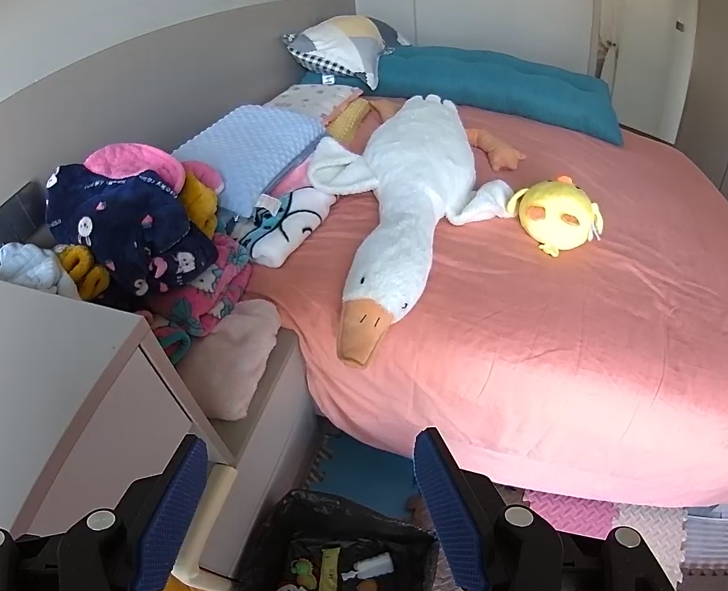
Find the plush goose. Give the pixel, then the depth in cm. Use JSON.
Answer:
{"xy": [409, 208], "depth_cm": 76.3}

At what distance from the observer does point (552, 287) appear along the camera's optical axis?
2.464 feet

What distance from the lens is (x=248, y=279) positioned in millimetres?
739

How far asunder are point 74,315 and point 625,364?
840 mm

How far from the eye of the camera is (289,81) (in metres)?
1.506

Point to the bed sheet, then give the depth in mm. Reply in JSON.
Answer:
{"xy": [604, 344], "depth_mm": 651}

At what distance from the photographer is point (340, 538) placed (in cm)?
76.8

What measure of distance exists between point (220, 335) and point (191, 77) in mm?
797

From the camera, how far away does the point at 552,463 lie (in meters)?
0.748

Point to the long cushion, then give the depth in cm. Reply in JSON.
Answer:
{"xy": [494, 81], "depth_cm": 142.6}

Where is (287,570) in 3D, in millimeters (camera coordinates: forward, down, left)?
(722, 609, 153)

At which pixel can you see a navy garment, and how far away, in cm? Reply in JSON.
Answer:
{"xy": [123, 227], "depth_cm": 49.8}

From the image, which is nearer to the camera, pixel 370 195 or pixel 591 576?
pixel 591 576

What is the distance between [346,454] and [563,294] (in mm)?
656

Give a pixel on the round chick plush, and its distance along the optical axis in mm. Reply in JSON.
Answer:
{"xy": [562, 214], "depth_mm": 787}

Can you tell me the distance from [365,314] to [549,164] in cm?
90.3

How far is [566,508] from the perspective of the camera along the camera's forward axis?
82.8 centimetres

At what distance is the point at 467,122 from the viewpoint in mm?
1359

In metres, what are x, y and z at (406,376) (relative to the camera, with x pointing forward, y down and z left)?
(0.705, 0.144, -0.077)

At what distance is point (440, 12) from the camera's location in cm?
207.8

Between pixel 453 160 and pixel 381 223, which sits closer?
pixel 381 223

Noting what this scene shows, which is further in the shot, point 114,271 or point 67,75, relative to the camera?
point 67,75
